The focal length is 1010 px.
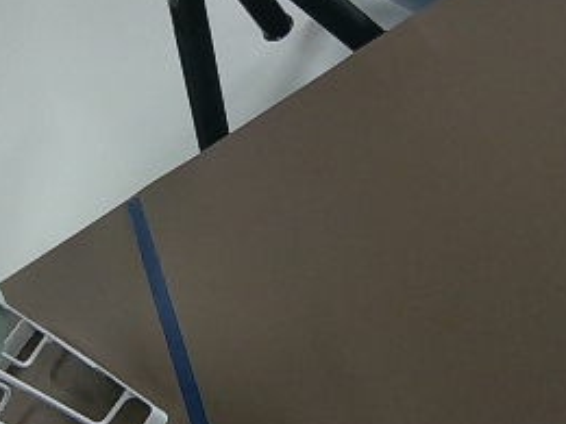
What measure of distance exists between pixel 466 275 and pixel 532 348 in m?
0.053

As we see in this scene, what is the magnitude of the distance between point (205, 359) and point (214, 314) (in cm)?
2.7

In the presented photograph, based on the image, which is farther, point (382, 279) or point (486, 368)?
point (382, 279)

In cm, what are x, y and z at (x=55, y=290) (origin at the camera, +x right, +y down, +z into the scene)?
(-14.0, 4.8, 62.3)

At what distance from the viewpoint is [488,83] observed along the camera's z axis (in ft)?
1.813

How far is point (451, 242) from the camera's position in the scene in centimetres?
51.0

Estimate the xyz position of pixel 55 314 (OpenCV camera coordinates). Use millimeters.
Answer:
(-138, 62, 612)

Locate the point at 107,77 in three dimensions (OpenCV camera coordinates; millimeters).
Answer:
(-155, -119, 888)

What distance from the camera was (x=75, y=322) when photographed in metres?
0.601

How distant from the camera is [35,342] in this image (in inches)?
23.74

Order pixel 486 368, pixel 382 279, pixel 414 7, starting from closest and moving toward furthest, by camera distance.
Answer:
pixel 486 368, pixel 382 279, pixel 414 7

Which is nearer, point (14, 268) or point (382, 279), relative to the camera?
point (382, 279)

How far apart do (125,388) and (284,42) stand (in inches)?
13.59

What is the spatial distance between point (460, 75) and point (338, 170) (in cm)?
8.6

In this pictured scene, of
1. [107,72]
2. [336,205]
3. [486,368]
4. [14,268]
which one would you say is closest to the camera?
[486,368]

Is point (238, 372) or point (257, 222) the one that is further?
point (257, 222)

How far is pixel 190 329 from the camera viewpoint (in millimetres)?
558

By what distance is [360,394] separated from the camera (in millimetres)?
489

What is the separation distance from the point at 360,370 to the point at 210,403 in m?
0.084

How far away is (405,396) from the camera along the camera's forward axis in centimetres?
47.8

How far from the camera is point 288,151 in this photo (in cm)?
59.5

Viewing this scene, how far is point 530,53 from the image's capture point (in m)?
0.550

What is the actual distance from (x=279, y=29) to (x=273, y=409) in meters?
0.271
